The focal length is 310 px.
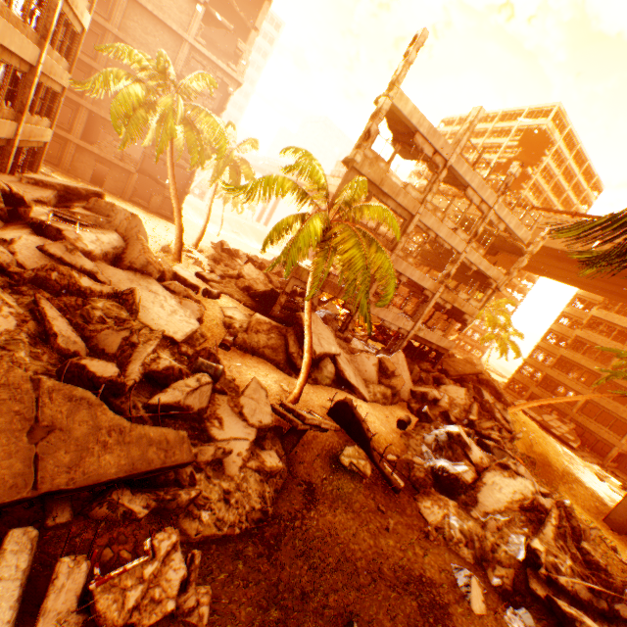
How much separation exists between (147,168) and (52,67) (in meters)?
26.5

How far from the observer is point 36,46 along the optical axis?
12.0 meters

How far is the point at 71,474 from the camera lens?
15.7 feet

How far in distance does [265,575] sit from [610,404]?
4515 centimetres

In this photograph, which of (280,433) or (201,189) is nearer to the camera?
(280,433)

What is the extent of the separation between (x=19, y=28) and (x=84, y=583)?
1639 centimetres

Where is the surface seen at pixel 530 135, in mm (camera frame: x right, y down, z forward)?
(37724, -30912, 54500)

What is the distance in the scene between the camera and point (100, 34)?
25.5m

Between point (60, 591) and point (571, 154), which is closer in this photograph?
point (60, 591)

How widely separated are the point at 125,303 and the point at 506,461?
50.4 feet

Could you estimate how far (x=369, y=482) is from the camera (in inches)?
405

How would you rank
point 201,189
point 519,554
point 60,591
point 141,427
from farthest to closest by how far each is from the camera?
point 201,189 > point 519,554 > point 141,427 > point 60,591

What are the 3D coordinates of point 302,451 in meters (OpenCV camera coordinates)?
(-0.37, 4.49, 10.23)

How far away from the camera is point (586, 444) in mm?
41625

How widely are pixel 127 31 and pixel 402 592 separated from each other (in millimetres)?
39577

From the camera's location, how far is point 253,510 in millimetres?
7402

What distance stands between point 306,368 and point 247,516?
17.9 feet

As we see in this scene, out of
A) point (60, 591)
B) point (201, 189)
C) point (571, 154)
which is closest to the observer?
point (60, 591)

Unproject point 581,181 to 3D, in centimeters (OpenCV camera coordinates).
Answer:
(5029, -2473, 5884)

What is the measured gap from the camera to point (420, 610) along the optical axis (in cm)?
721

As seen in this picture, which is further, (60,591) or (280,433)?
(280,433)

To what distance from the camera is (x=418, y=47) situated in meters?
13.7

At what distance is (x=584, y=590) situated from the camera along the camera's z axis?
847cm
